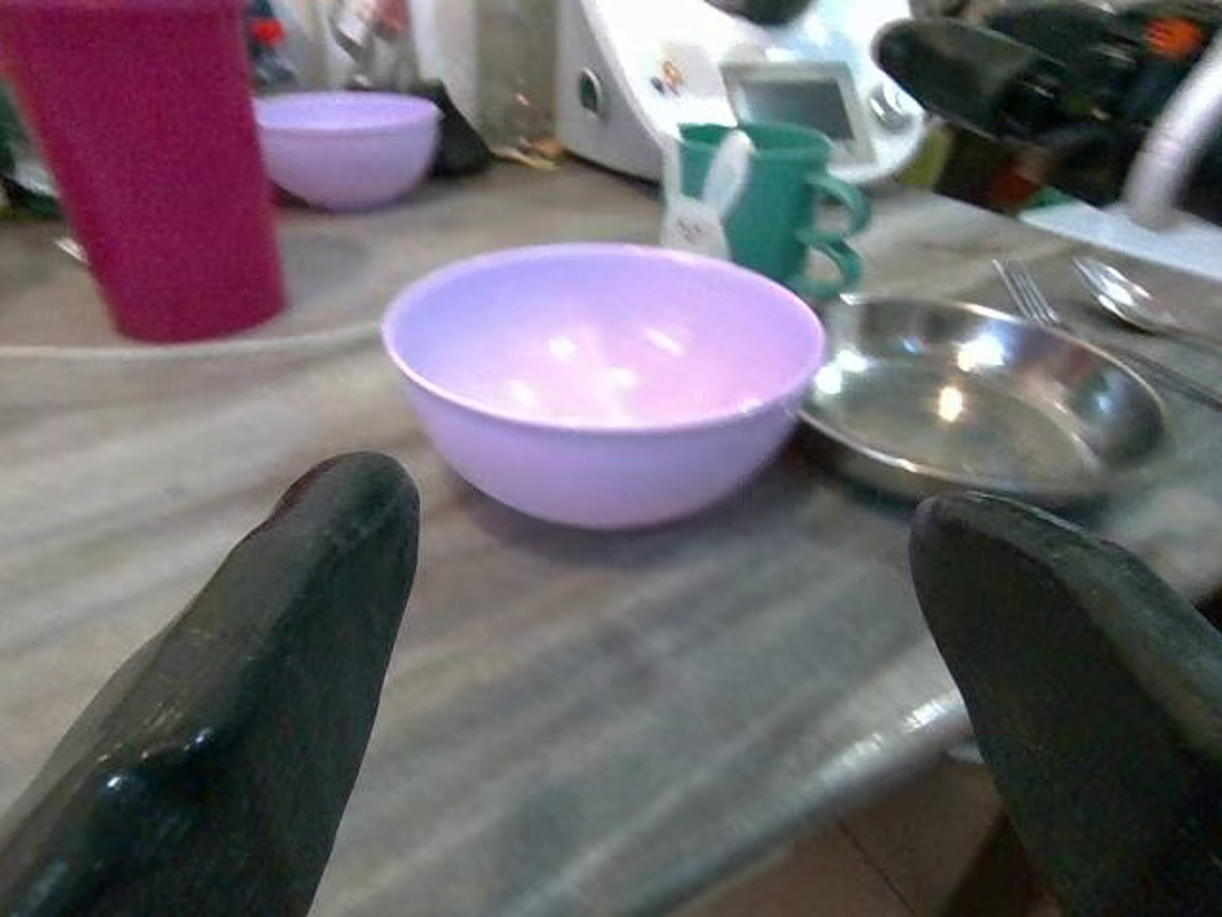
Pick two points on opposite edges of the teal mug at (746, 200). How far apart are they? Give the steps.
Physical size: about 10.1 cm
Edge pixels: (662, 187), (868, 221)
Size in the image = sqrt((868 - 662)^2 + (221 - 187)^2) = 209 px
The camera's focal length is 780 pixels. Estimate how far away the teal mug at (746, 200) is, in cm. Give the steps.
Depth = focal length * physical size / size in the image = 780 * 10.1 / 209 = 37.7 cm
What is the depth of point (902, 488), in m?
0.27
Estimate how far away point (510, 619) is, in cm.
22.5
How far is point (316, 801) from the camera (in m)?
0.07
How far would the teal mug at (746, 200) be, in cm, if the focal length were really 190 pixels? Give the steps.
Depth = focal length * physical size / size in the image = 190 * 10.1 / 209 = 9.2 cm
